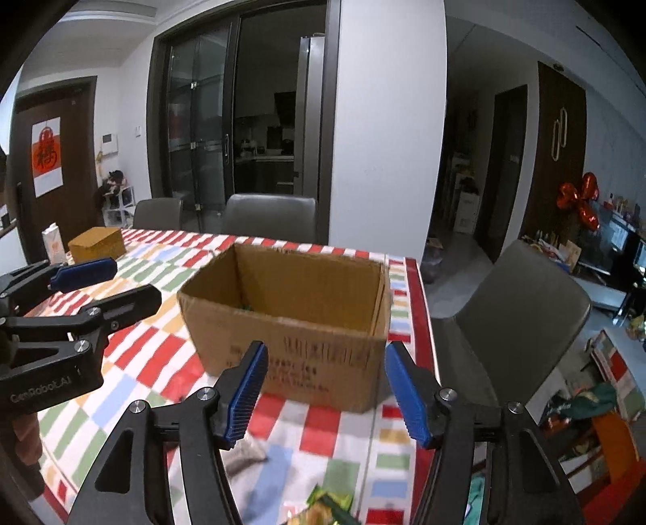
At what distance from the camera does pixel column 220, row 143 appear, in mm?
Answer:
It's roughly 1477 millimetres from the lens.
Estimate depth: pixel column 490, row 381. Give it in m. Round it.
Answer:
Approximately 0.58 metres.
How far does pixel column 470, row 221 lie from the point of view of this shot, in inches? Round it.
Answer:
That's 120 inches.
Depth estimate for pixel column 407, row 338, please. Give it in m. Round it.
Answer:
Its depth is about 0.41 metres.
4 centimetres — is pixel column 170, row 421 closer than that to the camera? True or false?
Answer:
False
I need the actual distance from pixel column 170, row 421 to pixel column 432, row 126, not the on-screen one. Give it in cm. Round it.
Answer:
I'd say 146 centimetres.
